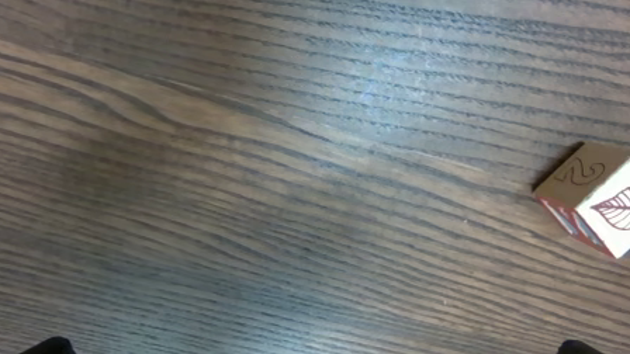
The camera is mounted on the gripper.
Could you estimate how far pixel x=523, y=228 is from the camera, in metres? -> It's roughly 0.20 m from the lens.
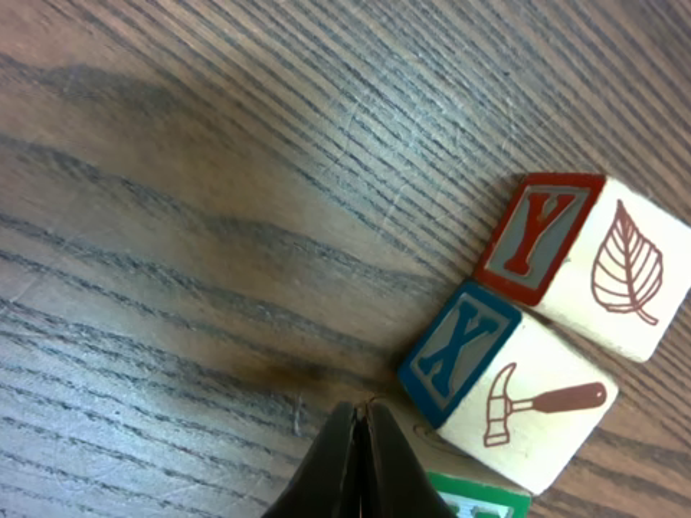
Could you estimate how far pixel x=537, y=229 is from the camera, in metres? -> It's roughly 0.10 m from the lens.
